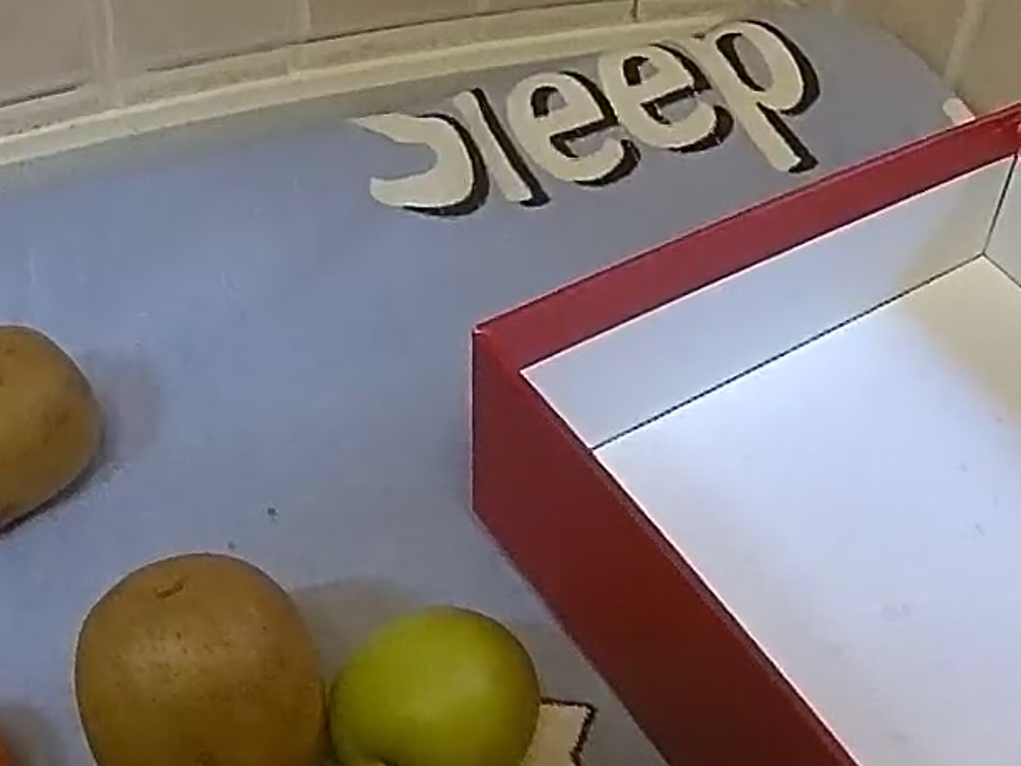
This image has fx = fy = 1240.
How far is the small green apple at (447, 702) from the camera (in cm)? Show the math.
Actual size ≈ 4.7 cm
Edges: (330, 699), (541, 705)
Size in the image = sqrt((541 - 330)^2 + (705 - 699)^2) = 211 px
Distance from the camera = focal length * actual size / size in the image = 1240 * 4.7 / 211 = 27.6 cm
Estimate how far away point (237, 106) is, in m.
0.449
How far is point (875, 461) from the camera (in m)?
0.346
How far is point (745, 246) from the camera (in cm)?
32.1
